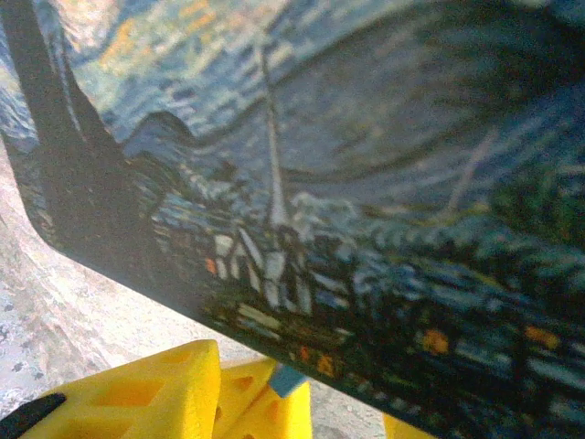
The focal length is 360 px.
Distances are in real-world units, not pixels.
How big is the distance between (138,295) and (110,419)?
20.6 cm

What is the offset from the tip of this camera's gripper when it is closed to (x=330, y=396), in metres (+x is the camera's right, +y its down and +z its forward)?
(0.016, 0.045, 0.069)

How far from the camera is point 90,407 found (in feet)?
0.199

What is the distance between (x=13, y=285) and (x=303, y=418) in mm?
489

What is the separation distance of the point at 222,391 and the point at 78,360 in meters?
0.350

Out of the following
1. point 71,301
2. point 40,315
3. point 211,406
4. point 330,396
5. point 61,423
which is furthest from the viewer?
point 40,315

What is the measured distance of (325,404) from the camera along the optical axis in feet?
0.544

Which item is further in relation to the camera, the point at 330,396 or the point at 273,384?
the point at 330,396

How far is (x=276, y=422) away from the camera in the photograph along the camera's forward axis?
10.8 centimetres

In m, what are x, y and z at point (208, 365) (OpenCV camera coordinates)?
(-0.020, 0.034, 0.083)

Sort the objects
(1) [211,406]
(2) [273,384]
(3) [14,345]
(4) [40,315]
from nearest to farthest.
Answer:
(1) [211,406]
(2) [273,384]
(4) [40,315]
(3) [14,345]

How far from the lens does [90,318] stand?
31.9cm

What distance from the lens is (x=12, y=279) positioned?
442 mm

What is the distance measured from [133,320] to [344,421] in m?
0.175

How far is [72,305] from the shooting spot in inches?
13.23

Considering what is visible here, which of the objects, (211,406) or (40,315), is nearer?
(211,406)

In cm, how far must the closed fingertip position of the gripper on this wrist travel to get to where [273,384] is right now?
2.5

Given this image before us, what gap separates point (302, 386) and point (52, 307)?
36.9 cm

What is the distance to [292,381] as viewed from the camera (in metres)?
0.111

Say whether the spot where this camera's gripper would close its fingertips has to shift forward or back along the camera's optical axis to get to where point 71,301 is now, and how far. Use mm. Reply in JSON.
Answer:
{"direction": "forward", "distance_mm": 241}

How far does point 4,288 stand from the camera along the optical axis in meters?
0.530

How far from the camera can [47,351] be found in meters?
0.444

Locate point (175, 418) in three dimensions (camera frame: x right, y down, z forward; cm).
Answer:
(-2.1, 3.5, 6.2)

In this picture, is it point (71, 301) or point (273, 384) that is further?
point (71, 301)

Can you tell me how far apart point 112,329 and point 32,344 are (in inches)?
11.34

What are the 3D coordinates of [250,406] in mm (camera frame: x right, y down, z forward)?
(-13, 59, 112)
